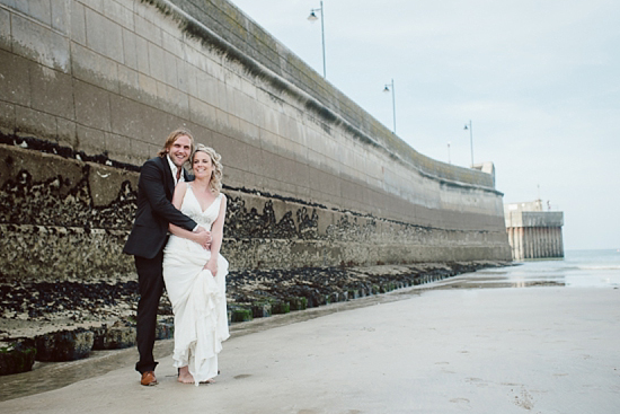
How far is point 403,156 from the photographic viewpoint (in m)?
25.9

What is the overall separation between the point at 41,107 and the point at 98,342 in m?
2.44

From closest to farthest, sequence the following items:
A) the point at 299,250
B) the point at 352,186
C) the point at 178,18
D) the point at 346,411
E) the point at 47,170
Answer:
the point at 346,411, the point at 47,170, the point at 178,18, the point at 299,250, the point at 352,186

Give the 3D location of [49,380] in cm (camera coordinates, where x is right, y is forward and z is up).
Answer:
(-160, 390, -106)

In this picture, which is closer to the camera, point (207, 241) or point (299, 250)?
point (207, 241)

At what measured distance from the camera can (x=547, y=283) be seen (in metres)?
13.6

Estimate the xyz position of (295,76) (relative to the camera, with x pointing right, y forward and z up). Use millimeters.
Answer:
(-323, 14619, 2998)

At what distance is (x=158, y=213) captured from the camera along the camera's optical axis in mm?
3737

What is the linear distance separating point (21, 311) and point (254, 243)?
6.17 metres

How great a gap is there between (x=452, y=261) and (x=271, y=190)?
66.2 ft

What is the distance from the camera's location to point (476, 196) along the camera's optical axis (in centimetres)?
3547

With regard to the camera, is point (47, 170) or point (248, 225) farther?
point (248, 225)

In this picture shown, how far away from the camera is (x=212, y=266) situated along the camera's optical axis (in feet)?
12.4

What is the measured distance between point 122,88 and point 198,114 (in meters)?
2.13

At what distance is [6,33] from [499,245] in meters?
34.7

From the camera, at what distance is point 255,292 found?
9.16m

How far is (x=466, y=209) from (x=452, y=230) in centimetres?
273

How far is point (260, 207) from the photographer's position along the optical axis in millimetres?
11581

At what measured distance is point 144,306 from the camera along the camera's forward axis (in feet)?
12.2

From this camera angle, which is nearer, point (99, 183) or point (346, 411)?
point (346, 411)

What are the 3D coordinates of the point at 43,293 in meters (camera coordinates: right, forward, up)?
(-2.28, 5.47, -0.74)

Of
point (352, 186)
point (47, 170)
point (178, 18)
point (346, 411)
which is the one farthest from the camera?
point (352, 186)

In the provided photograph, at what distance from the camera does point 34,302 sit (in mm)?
5190
